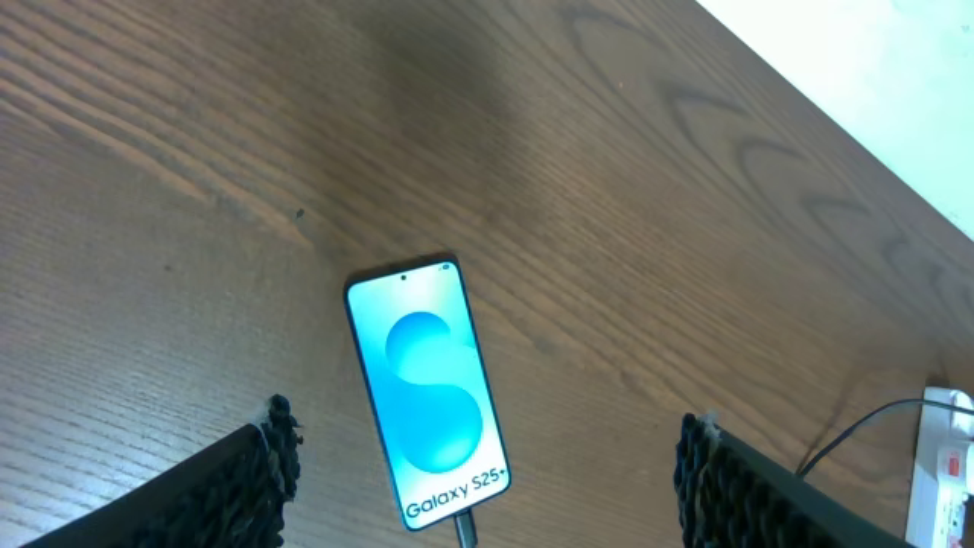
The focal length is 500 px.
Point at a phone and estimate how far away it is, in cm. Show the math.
Pixel: (407, 305)
Edges: (372, 405), (485, 377)
Apparent size = √((485 - 372)² + (405 - 377)²) = 116 px
Actual size ≈ 7.3 cm
Depth = focal length · actual size / apparent size = 500 · 7.3 / 116 = 31.5 cm
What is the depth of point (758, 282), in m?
0.45
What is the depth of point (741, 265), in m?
0.44
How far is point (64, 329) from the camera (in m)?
0.24
